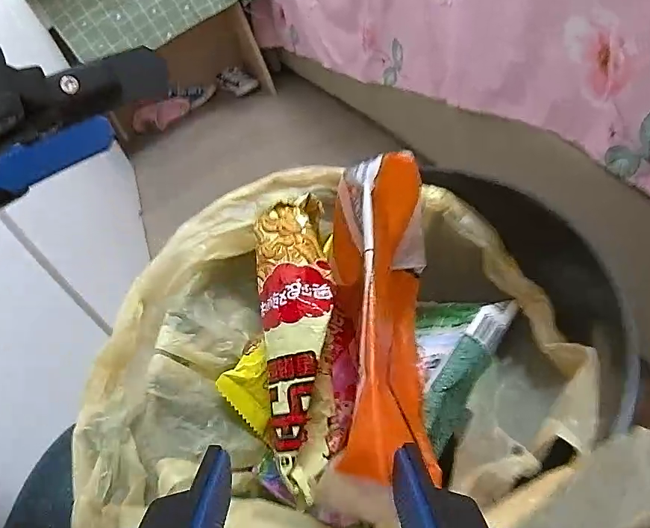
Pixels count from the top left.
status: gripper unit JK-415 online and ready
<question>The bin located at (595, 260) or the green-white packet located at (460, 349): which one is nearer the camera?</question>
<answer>the bin</answer>
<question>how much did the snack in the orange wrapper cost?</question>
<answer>can't tell from the photo</answer>
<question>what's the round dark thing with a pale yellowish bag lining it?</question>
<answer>it's a trash bin with a liner in it.</answer>
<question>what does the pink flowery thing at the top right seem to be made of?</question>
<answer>it looks like fabric.</answer>
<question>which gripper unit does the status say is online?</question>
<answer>the status says it's unit JK-415.</answer>
